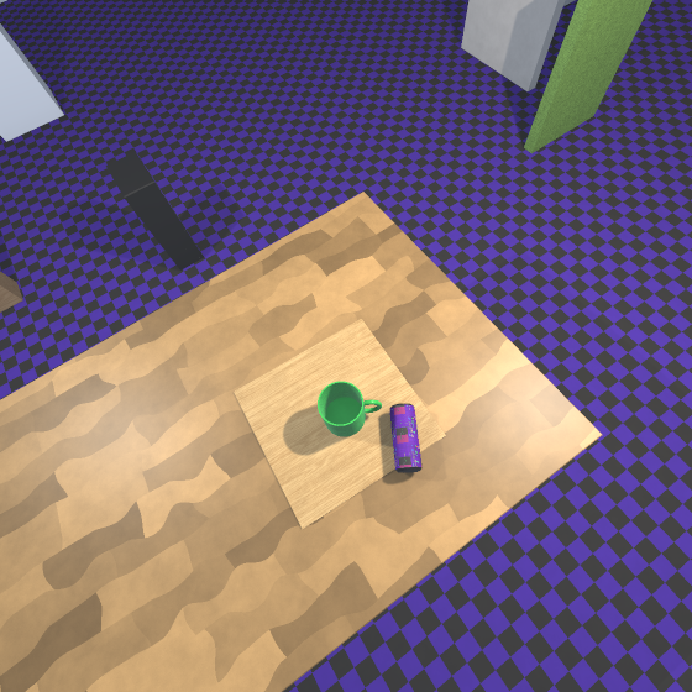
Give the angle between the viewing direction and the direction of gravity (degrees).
About 25 deg.
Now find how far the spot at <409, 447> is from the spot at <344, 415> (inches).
About 6 in.
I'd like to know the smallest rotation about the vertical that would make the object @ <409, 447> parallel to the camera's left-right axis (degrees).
About 87 deg.
